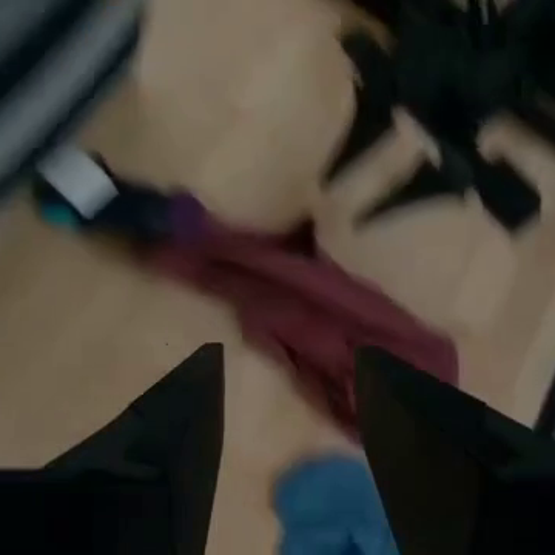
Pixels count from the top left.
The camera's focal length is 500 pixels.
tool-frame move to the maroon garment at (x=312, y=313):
4 centimetres right, 10 centimetres down, 27 centimetres forward
